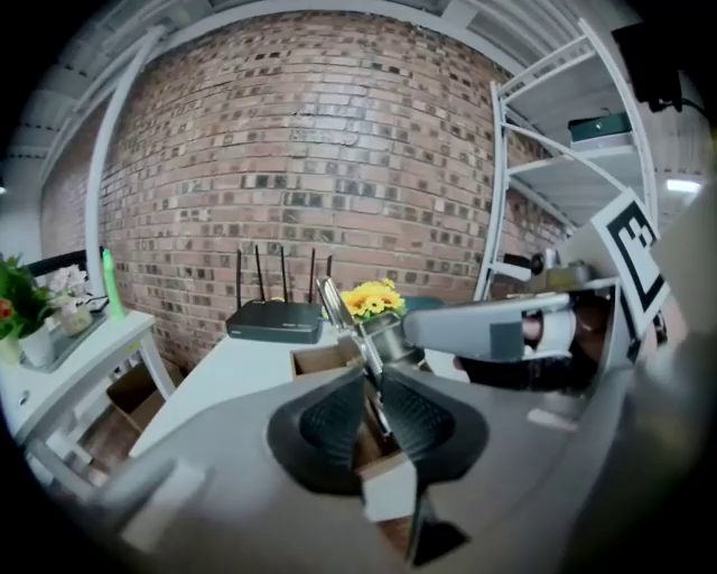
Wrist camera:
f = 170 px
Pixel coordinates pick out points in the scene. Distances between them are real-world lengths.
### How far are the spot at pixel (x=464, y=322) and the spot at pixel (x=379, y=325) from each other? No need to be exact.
6 cm

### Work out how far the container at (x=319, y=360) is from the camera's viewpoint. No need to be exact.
24 cm

